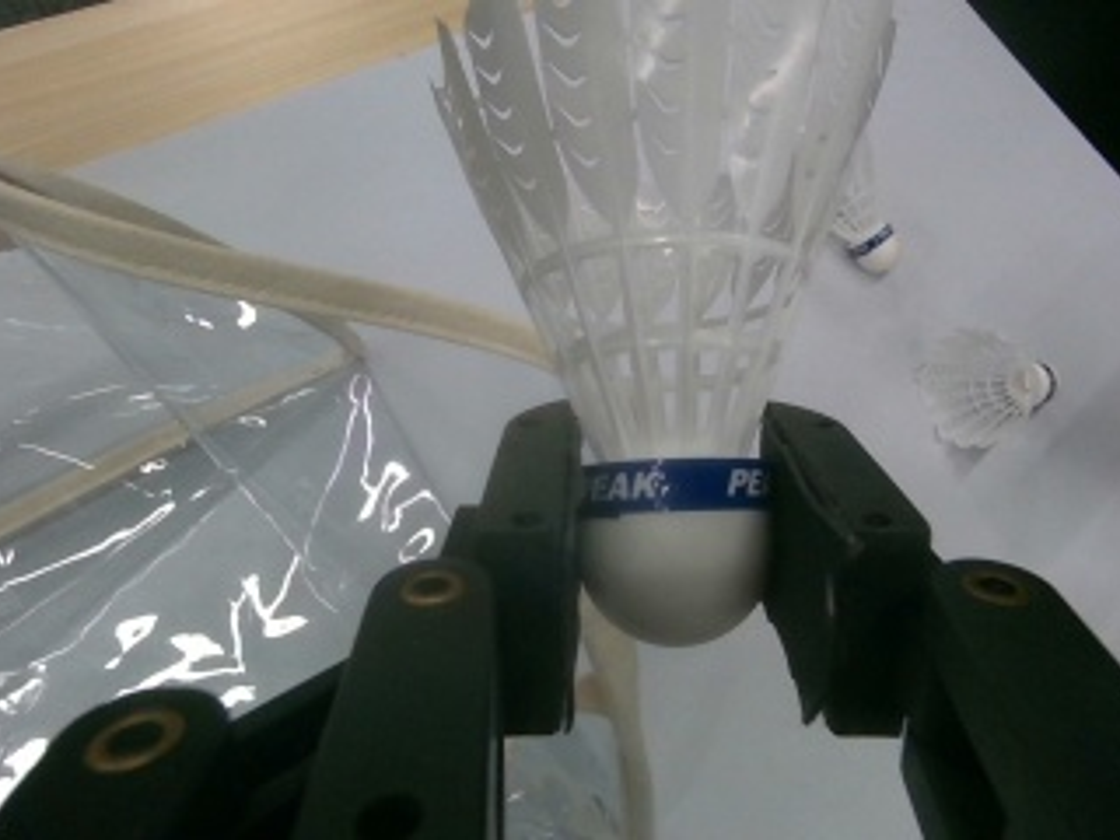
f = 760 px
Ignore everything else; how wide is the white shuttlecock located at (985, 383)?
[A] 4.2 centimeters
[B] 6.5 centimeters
[B]
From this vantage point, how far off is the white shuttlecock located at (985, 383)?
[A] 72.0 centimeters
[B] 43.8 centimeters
[B]
